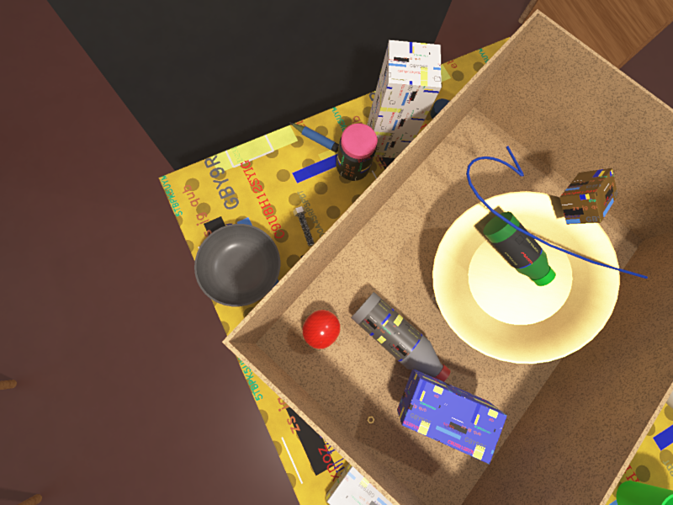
Going straight from the marker @ <316, 137> to the bolt @ <304, 224> covers 6.4 in.
Straight-line distance, the box @ <451, 416> to the surface at <575, 251>: 11.2 in.
From the viewpoint of this photo, the marker @ <316, 137> is 27.5 in away.
The camera is separated from the box @ <451, 416> by 20.1 in.
The camera depth at the bolt @ <304, 224> is 25.9 in.
The estimated distance from the bowl @ <237, 265> to the surface at <202, 255> is 2.3 in.
In this photo, of the surface at <575, 251> and the bowl @ <237, 265>, the one closer to the camera is the surface at <575, 251>.
